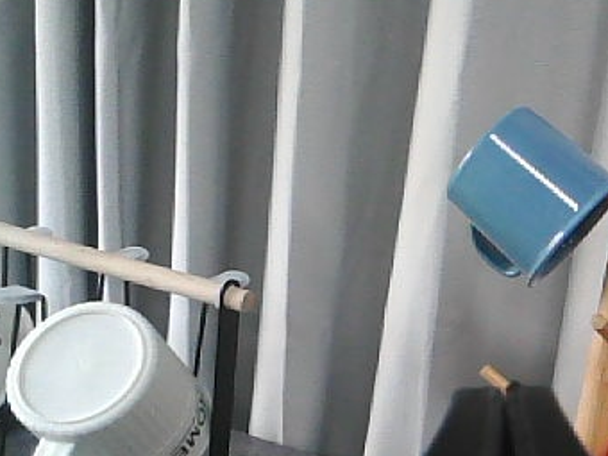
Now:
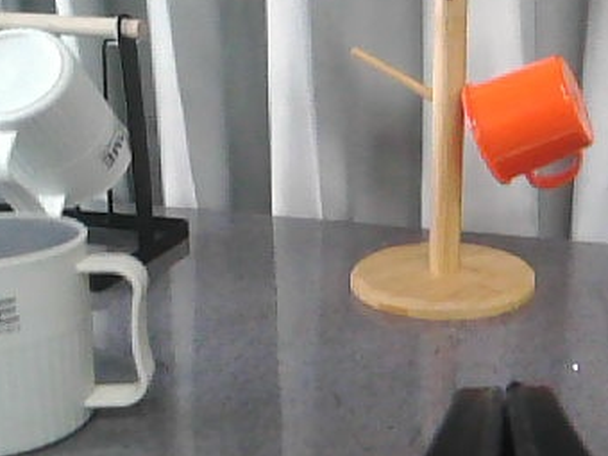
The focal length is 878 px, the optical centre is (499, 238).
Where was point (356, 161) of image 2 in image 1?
hidden
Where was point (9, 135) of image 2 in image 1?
[66, 446]
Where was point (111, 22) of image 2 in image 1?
[216, 289]
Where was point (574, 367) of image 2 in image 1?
out of view
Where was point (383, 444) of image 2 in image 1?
out of view
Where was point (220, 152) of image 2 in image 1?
[319, 382]
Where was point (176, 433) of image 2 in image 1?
out of view
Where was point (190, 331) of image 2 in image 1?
out of view
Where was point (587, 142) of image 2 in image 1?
out of view
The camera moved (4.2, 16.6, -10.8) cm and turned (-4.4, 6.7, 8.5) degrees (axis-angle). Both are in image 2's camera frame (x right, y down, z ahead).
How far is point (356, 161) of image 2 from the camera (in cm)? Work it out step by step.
In image 1: hidden, so can't triangulate
Estimated depth ~ 77.8 cm
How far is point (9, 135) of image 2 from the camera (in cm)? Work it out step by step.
In image 1: (66, 446)
Lens distortion: small
Corrected for the turn = (66, 446) rotated by (4.4, -6.7, -8.5) degrees = (-27, 459)
Shift in y = 459 - 135 = 324 px
Pixels from centre = 459 - 238 = 221 px
Depth = (focal length * move down - pixels from centre * move ahead) / shift = (878 * 16.6 - 221 * (-10.8)) / 324 = (14574.8 - (-2386.8)) / 324 = 16961.6 / 324 = 52.4 cm
